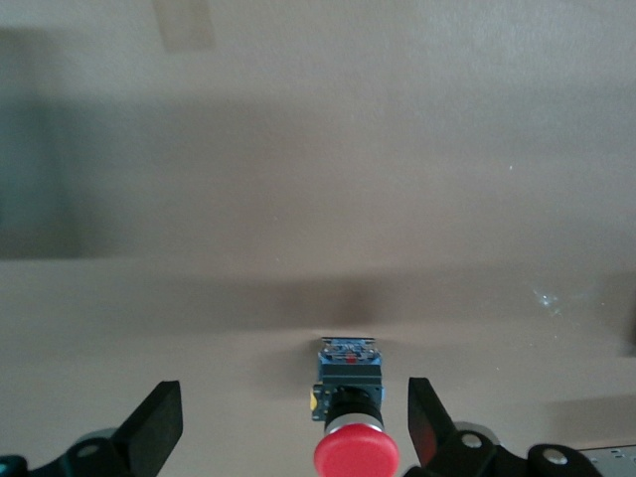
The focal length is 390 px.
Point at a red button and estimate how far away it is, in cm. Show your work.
Location: (355, 437)
Edge pixels: (315, 450), (397, 450)
Size in pixels = 397 - 315 = 82 px
Real size ≈ 3.7 cm
Distance from the camera = focal length · real size / size in pixels = 390 · 3.7 / 82 = 17.6 cm
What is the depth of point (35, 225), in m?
0.20
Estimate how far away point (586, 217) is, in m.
0.21
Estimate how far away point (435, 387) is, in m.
0.25
